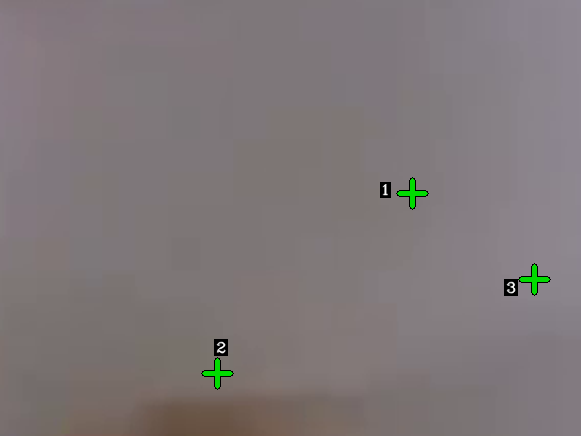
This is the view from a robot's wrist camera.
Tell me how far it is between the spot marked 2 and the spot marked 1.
3.0 cm.
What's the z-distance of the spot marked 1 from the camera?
8.9 cm.
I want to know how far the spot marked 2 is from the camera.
9.4 cm.
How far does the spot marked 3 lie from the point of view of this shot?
9.5 cm.
